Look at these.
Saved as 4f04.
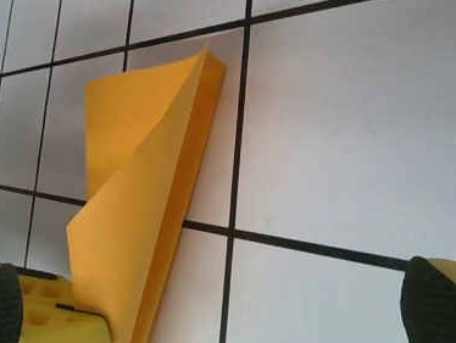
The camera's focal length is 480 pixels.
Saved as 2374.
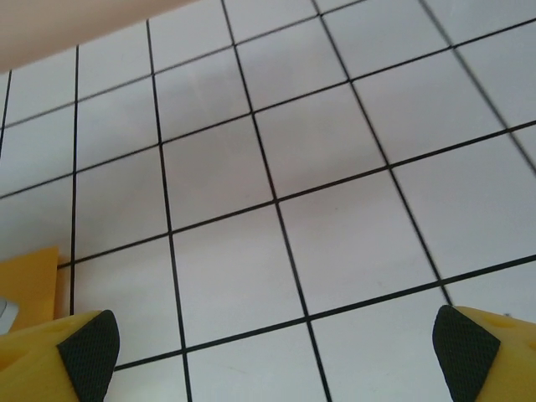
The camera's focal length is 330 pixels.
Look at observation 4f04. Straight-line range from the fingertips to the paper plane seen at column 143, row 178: one hundred fifteen millimetres.
